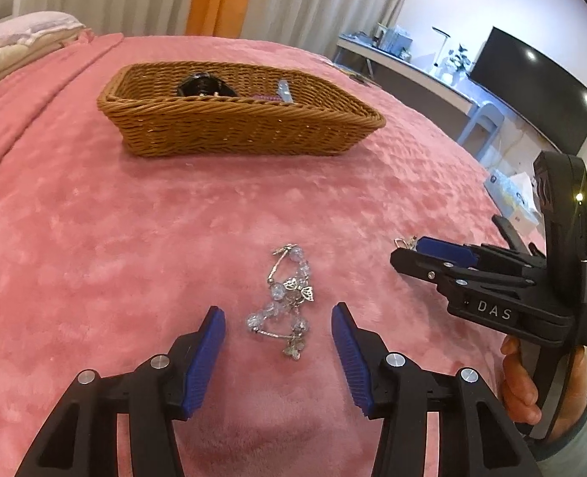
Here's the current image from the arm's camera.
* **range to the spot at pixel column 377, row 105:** 59.4 cm
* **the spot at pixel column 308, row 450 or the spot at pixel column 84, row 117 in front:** the spot at pixel column 308, row 450
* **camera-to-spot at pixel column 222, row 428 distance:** 8.6 cm
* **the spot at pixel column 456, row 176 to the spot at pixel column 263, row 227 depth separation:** 24.5 cm
